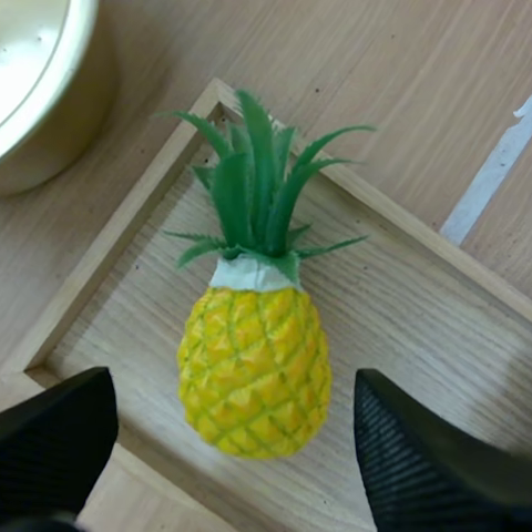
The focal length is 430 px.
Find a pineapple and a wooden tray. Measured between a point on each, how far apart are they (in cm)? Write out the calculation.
Pineapple: pixel (252, 357), depth ≈ 14.1 cm
Wooden tray: pixel (411, 309), depth ≈ 19.8 cm
Gap across the image ≈ 7.0 cm
Depth gap = 19.8 − 14.1 = 5.7 cm
Distance = √(gap across the image² + depth gap²) = √(7.0² + 5.7²) = 9.0 cm
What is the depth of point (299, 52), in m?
0.21
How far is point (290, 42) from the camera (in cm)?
21.2
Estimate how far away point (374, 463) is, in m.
0.10
